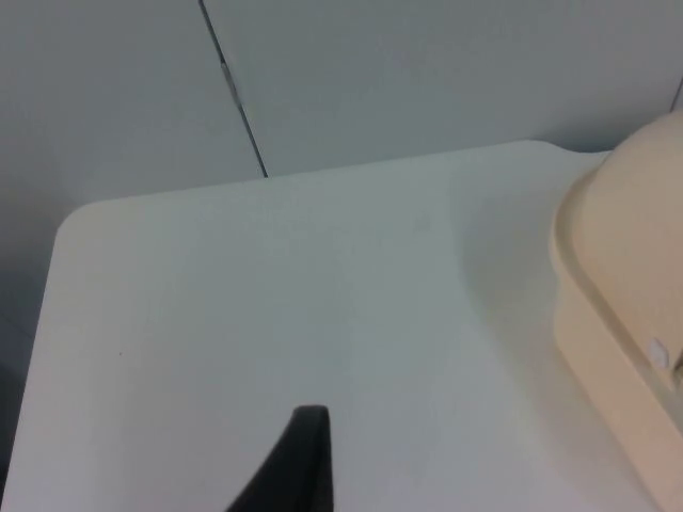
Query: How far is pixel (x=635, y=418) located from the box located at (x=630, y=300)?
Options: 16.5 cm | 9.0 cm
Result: 9.0 cm
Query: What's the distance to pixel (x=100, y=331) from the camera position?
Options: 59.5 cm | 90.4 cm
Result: 59.5 cm
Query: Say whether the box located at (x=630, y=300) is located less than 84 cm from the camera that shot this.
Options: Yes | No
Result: Yes
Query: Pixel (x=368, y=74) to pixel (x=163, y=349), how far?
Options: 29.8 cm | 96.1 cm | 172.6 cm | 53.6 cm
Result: 29.8 cm
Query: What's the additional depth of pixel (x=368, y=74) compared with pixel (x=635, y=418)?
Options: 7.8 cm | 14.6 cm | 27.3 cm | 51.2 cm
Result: 14.6 cm
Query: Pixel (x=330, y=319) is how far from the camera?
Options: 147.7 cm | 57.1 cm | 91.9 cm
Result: 57.1 cm
